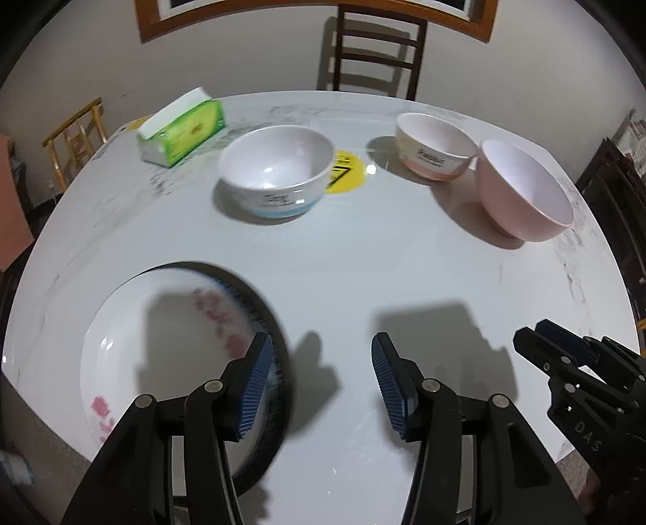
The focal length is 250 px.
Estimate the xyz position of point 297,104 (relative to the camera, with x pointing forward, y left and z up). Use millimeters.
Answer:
(407, 48, 336)

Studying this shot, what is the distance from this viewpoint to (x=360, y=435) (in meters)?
0.15

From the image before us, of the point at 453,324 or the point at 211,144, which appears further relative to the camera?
the point at 211,144

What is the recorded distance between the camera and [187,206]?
0.862 feet

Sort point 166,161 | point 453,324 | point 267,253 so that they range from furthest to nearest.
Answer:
1. point 166,161
2. point 267,253
3. point 453,324

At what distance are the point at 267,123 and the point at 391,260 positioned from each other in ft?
1.06

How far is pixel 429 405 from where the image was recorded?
0.220ft

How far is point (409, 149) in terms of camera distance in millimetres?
255

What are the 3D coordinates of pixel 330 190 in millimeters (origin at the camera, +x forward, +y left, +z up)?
(275, -9, 97)

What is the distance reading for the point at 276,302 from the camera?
0.21 metres

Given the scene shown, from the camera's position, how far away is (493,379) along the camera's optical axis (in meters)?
0.17

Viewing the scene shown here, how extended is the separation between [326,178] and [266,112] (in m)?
0.31

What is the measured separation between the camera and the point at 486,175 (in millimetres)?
201

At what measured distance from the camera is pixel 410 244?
24.1cm

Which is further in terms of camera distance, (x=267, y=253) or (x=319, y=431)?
(x=267, y=253)

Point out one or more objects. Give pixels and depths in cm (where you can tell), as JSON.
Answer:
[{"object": "white marble table", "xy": [363, 263], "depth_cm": 22.8}, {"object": "wooden chair", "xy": [77, 137]}, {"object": "dark chair", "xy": [374, 53]}, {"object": "green tissue pack", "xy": [182, 129], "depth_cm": 28.3}, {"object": "yellow sticker", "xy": [345, 176], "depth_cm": 29.0}, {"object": "pink bowl", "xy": [525, 190], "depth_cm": 25.1}]

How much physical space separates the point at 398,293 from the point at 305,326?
8.7 centimetres

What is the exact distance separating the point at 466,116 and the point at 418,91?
0.61 meters
